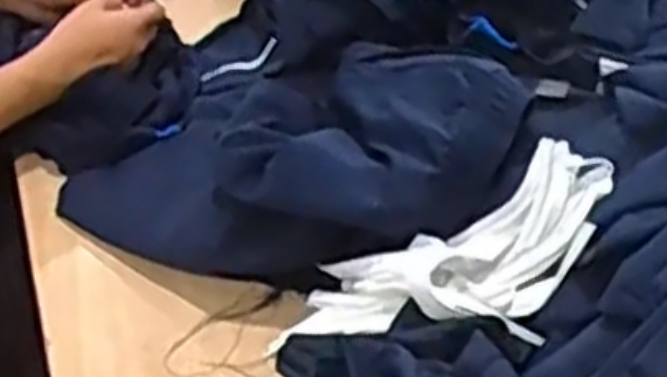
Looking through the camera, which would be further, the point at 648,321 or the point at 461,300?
the point at 461,300

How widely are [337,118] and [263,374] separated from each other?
9.52 inches

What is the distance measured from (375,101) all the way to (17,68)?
1.090 ft

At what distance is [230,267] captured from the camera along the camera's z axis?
35.51 inches

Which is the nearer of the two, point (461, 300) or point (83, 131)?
point (461, 300)

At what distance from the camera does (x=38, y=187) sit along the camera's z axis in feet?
3.48

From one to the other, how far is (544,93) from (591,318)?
0.24 metres

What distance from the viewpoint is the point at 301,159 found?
878 mm

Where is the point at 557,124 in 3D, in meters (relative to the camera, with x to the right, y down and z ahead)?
(0.184, -0.052, 0.938)

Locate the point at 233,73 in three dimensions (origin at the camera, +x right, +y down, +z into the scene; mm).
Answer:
(-100, -115, 1165)

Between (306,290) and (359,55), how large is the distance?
0.749ft

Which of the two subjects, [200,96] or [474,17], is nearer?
[474,17]

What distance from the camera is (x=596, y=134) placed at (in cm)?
91.2

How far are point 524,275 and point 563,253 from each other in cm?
3.4

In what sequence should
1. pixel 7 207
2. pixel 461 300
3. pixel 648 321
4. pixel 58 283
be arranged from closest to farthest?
pixel 648 321
pixel 461 300
pixel 58 283
pixel 7 207

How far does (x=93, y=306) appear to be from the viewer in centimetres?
90.4

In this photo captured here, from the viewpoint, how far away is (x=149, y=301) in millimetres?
924

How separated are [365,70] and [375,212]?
16.7 centimetres

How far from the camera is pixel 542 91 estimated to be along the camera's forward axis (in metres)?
0.98

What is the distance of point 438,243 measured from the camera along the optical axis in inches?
34.74

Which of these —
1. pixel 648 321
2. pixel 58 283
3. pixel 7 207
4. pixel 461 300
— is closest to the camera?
pixel 648 321

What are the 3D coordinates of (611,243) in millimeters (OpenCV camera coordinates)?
(196, 39, 800)

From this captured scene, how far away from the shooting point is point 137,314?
907 millimetres
